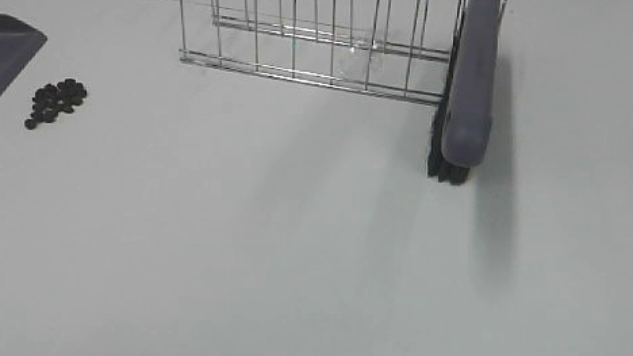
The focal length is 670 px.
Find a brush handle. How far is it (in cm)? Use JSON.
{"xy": [471, 96], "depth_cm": 40.8}
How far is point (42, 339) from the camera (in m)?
0.425
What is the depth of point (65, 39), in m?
0.669
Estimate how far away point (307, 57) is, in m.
0.687
